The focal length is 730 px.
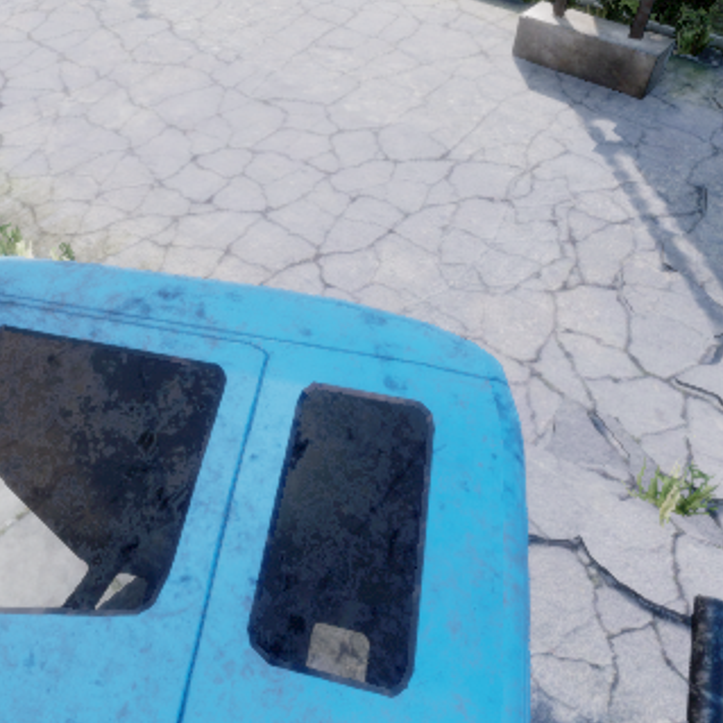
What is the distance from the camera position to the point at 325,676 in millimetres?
1613

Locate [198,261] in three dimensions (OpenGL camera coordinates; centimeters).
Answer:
(-160, 98, -679)

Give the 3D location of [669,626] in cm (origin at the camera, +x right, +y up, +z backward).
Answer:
(180, -152, -518)

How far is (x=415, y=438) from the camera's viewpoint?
284 centimetres

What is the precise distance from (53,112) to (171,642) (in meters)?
8.32

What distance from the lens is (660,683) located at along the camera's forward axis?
497 centimetres

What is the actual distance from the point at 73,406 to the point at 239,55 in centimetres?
763

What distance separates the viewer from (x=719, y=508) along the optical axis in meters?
5.72

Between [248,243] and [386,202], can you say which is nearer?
[248,243]

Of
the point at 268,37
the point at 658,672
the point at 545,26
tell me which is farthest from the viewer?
the point at 268,37

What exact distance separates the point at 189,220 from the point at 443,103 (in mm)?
3714

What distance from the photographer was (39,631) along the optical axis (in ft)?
5.24

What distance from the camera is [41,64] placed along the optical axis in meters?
8.94

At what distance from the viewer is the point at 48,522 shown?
3707 millimetres

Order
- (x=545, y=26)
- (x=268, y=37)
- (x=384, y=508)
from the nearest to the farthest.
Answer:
1. (x=384, y=508)
2. (x=545, y=26)
3. (x=268, y=37)

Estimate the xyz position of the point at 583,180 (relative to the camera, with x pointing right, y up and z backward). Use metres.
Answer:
(2.33, 2.01, -8.01)

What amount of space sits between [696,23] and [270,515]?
11.4 m

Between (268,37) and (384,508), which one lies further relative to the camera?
(268,37)

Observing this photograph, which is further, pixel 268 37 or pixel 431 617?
pixel 268 37

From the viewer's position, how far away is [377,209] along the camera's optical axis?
7464mm

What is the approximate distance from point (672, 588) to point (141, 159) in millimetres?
6202

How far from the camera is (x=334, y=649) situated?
15.9 feet

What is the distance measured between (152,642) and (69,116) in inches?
321
